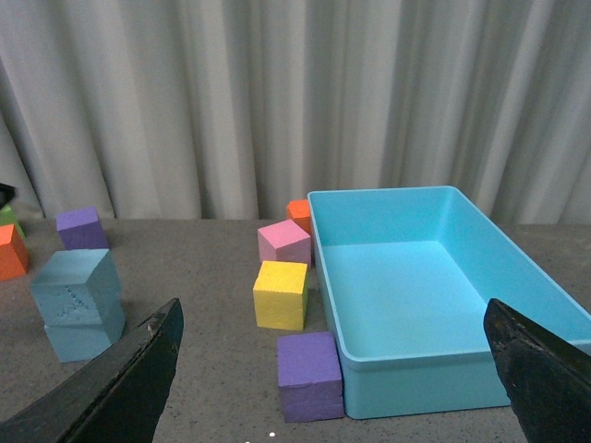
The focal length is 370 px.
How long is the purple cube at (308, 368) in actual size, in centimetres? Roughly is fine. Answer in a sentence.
Based on the photo, the length of the purple cube at (308, 368) is estimated at 8 centimetres.
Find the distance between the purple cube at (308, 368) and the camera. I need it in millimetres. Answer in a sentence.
The purple cube at (308, 368) lies at roughly 341 millimetres from the camera.
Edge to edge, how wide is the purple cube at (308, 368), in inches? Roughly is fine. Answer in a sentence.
The purple cube at (308, 368) is roughly 2 inches across.
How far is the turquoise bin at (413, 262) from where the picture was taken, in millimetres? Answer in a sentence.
Seen from the camera, the turquoise bin at (413, 262) lies at a depth of 585 millimetres.
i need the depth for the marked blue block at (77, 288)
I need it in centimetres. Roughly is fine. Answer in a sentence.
The camera is separated from the marked blue block at (77, 288) by 37 centimetres.
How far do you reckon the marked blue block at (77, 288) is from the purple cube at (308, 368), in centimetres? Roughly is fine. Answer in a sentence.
The distance of the marked blue block at (77, 288) from the purple cube at (308, 368) is about 25 centimetres.
